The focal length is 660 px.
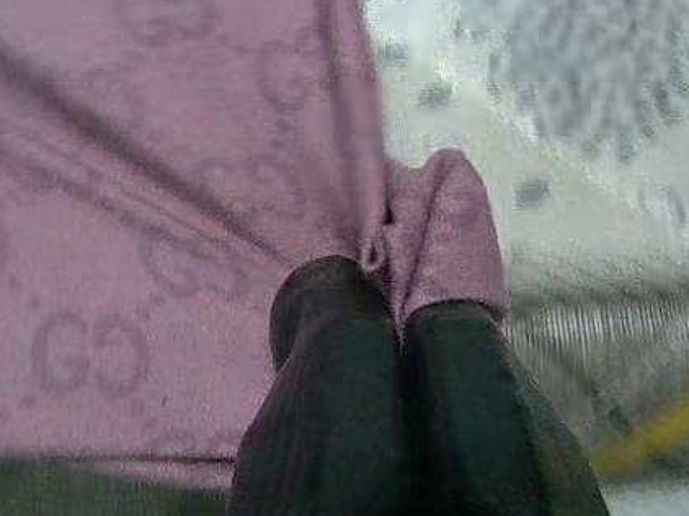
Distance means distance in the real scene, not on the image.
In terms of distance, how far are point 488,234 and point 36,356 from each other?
0.074 metres

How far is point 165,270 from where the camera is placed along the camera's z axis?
108 mm

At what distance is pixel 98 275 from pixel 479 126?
0.072 m

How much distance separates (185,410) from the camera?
0.334 ft

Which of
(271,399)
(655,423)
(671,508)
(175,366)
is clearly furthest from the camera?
(671,508)

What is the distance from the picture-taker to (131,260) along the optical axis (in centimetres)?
10.9

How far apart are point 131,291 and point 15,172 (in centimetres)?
3.0

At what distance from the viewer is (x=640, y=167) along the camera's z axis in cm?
13.1

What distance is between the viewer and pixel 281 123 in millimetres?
118

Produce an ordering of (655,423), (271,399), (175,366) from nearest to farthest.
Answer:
(271,399)
(175,366)
(655,423)

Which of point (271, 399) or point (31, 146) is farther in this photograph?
point (31, 146)

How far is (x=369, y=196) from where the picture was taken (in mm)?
107

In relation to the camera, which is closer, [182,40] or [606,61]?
[182,40]

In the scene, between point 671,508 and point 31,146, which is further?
point 671,508

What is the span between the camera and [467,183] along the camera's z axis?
0.351ft

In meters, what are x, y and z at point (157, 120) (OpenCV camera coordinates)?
(-0.032, -0.024, 0.115)

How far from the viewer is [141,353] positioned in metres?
0.105

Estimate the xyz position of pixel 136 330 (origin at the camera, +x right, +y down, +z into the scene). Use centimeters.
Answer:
(-3.3, 1.2, 10.6)

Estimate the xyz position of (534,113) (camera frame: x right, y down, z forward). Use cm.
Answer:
(3.7, -2.8, 13.1)

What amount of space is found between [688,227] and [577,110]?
31 mm

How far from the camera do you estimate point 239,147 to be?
0.377 ft

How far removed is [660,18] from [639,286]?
0.236 feet
